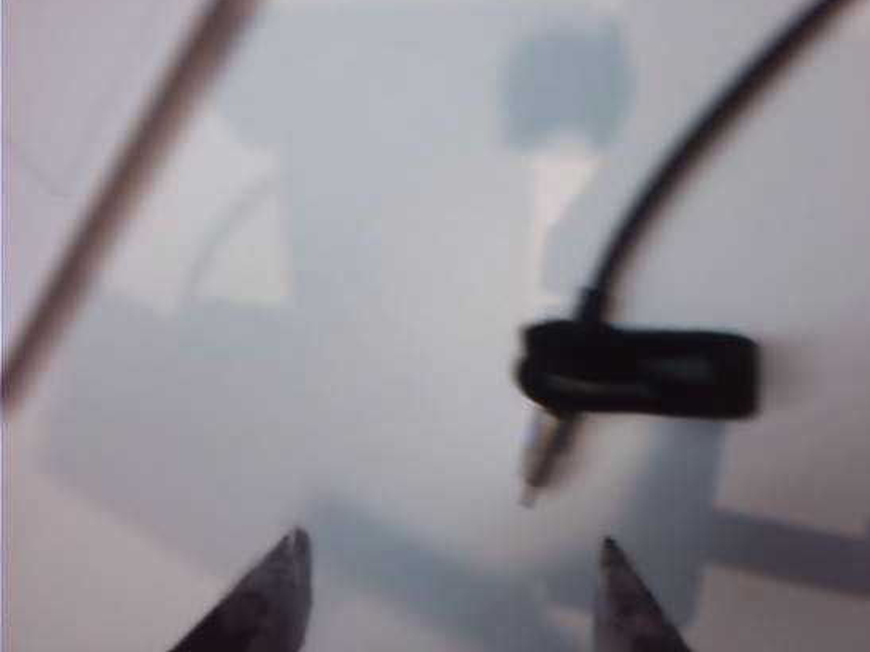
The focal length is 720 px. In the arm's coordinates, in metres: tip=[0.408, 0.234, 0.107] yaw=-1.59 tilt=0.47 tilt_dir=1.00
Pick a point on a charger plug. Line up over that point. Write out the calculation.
Charger plug: at (543, 463)
Spot straight below the gripper: (581, 387)
Error right in the image ~ -0.011 m
Error up in the image ~ -0.024 m
Image right, in the arm's axes = (cos(yaw), sin(yaw)) = (cos(-1.59), sin(-1.59)) = (-0.019, -1.000)
Image up, in the arm's axes = (-sin(yaw), cos(yaw)) = (1.000, -0.019)
Move = error right * image right + error up * image up = -0.011 * (-0.019, -1.000) + (-0.024) * (1.000, -0.019) = (-0.024, 0.011) m
New position = tip + move = (0.408, 0.234) + (-0.024, 0.011) = (0.384, 0.245) m
Distance to move = sqrt((-0.024)**2 + 0.011**2) = 0.026 m
Lined up to begin with (within 0.02 m)? 0.026 >= 0.02, so no
